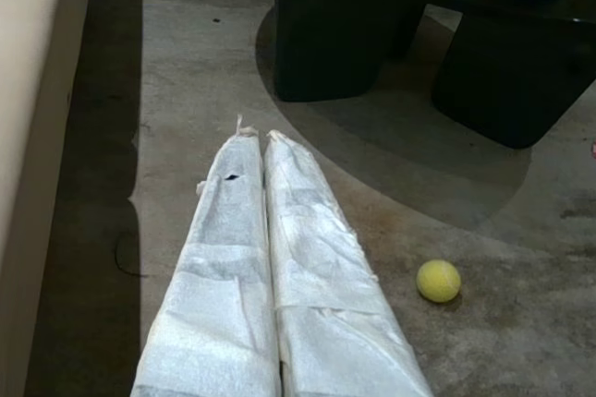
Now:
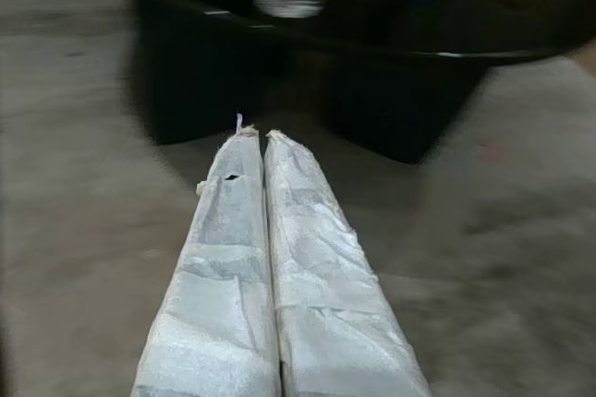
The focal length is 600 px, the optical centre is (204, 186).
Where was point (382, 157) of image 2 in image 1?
[489, 139]
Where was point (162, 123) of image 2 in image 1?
[284, 83]
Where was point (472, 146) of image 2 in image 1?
[583, 143]
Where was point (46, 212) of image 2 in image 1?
[181, 139]
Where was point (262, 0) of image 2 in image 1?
out of view
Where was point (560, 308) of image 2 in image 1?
out of view
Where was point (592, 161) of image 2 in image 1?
out of view
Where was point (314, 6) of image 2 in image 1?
out of view
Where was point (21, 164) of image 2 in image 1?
[164, 100]
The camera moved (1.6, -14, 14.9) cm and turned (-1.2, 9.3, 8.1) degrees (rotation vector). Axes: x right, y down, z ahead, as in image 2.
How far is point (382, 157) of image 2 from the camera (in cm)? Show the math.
Same point in image 1: (489, 139)
Lens distortion: small
With the camera's turn undone = (489, 139) rotated by (1.2, -9.3, -8.1) degrees = (369, 99)
Shift in y = 99 − 157 = -58 px
Pixels from centre = 99 − 186 = -87 px
Depth = (focal length × move down − pixels from centre × move ahead) / shift = (600 × (-14) − (-87) × 14.9) / (-58) = (-8400 − (-1296.3)) / (-58) = -7103.7 / (-58) = 122.5 cm
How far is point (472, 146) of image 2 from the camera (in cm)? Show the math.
Same point in image 1: (583, 143)
Lens distortion: small
With the camera's turn undone = (583, 143) rotated by (1.2, -9.3, -8.1) degrees = (450, 92)
Shift in y = 92 − 146 = -54 px
Pixels from centre = 92 − 186 = -94 px
Depth = (focal length × move down − pixels from centre × move ahead) / shift = (600 × (-14) − (-94) × 14.9) / (-54) = (-8400 − (-1400.6)) / (-54) = -6999.4 / (-54) = 129.6 cm
